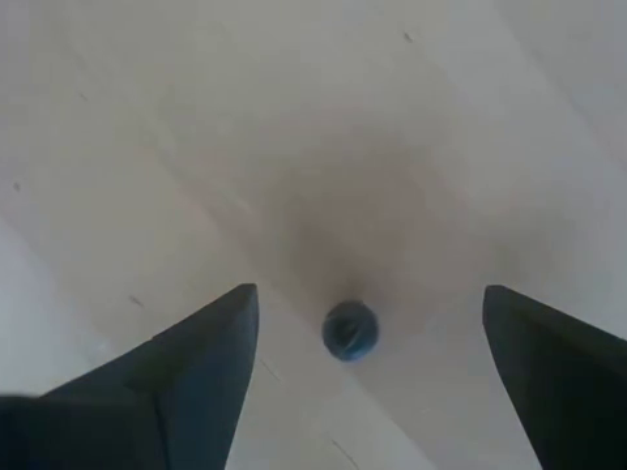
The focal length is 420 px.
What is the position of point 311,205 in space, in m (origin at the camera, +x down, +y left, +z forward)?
(-0.008, 0.000, 0.111)

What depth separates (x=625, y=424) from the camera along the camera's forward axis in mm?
60

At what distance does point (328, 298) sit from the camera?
0.11m

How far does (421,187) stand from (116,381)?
0.261 feet

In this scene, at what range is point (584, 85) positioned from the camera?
9.9 centimetres

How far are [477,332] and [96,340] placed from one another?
0.349 ft

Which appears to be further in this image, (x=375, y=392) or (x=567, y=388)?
(x=375, y=392)

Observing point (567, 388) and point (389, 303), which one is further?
point (389, 303)

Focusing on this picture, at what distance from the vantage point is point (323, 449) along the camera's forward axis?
0.12m

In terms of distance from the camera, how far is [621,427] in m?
0.06

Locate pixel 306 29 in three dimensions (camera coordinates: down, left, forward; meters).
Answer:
(-0.052, 0.002, 0.106)

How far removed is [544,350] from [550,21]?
7.8 centimetres

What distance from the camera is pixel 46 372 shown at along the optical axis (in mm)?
127

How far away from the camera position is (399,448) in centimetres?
11.7

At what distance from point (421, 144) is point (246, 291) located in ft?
0.18

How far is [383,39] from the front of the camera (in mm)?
104

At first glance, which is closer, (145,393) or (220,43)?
(145,393)

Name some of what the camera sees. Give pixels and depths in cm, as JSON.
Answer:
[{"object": "dark berry", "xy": [352, 330], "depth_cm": 11.0}]
